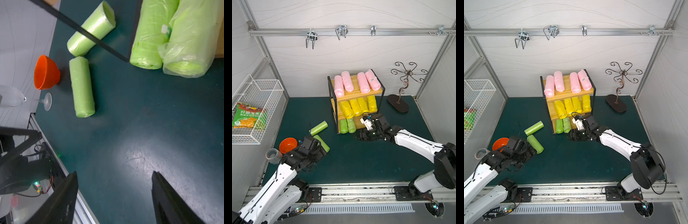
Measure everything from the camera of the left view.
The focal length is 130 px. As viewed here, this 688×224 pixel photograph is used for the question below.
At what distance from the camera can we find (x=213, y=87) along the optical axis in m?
0.17

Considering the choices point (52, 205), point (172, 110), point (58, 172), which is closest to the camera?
point (52, 205)

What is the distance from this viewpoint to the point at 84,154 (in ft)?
1.09

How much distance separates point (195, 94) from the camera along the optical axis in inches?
7.18

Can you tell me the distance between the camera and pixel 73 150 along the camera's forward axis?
364 mm

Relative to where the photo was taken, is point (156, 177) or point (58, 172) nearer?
point (156, 177)

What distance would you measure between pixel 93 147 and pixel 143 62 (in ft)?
0.71

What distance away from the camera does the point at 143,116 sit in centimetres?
23.1

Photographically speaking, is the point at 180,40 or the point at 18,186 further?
the point at 18,186

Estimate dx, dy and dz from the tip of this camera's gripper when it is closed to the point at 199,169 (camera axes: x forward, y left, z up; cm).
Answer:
(7.8, -11.5, -2.3)

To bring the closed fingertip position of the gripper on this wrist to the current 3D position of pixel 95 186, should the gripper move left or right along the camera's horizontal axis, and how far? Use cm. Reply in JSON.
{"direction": "left", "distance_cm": 4.1}

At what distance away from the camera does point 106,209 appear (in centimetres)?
27.0

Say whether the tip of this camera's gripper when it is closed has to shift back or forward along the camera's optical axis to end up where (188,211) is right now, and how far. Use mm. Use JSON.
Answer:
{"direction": "back", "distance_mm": 33}

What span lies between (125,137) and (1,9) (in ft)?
1.89

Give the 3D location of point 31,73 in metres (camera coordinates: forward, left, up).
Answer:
(0.555, 0.363, 0.159)

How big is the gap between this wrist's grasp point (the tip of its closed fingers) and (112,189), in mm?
198

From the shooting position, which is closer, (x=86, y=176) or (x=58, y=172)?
(x=86, y=176)

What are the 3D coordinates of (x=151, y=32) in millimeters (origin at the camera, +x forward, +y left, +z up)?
(170, -53, 101)

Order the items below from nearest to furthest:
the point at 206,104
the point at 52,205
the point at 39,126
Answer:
the point at 52,205
the point at 206,104
the point at 39,126

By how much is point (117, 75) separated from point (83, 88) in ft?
0.28

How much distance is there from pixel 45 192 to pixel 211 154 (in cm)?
50.3

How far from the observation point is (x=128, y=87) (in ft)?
0.84

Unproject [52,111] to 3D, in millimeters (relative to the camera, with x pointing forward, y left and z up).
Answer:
(470, 224, 2)

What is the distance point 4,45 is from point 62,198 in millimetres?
609

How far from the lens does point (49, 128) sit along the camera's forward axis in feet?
1.57

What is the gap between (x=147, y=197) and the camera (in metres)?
0.22

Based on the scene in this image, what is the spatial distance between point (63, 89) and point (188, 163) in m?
0.40
